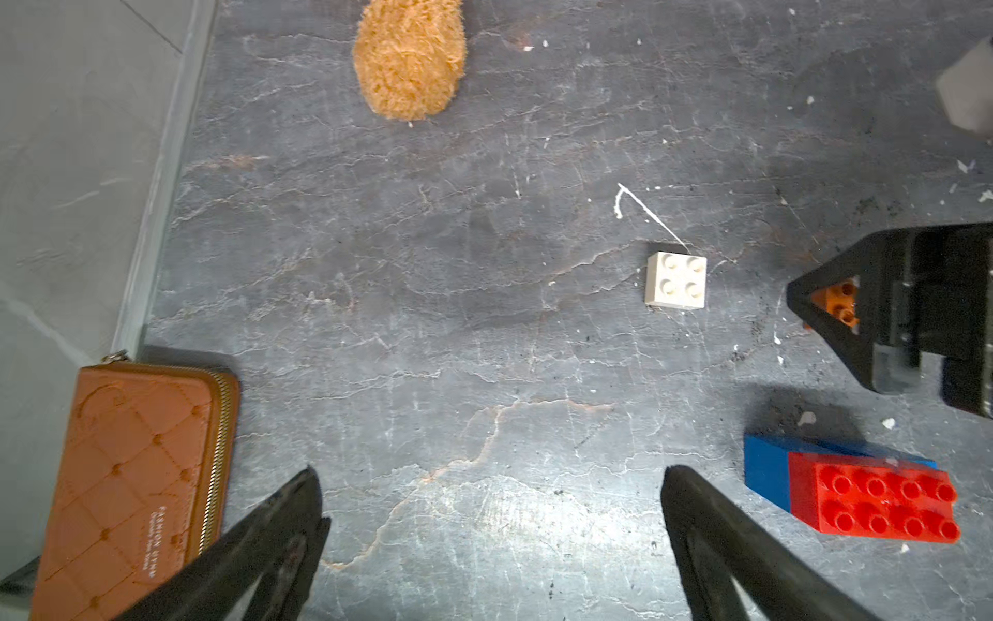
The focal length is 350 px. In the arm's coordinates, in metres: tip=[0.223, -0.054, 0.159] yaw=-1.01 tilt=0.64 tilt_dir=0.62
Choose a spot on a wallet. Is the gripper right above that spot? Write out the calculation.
Wallet: at (134, 473)
Spot straight below the gripper: (505, 412)
Offset right in the image ~ -0.235 m
Offset up in the image ~ -0.033 m
Image right, in the arm's axes = (cos(yaw), sin(yaw)) = (cos(-1.01), sin(-1.01)) = (0.532, -0.847)
Image up, in the arm's axes = (-sin(yaw), cos(yaw)) = (0.847, 0.532)
Move = offset right * image right + offset up * image up = -0.235 * (0.532, -0.847) + (-0.033) * (0.847, 0.532) = (-0.153, 0.181) m
New position = tip + move = (0.223, -0.054) + (-0.153, 0.181) = (0.070, 0.127) m
Length of the move = sqrt((-0.153)**2 + 0.181**2) = 0.237 m
Lined up (within 0.02 m)? 0.237 >= 0.02, so no
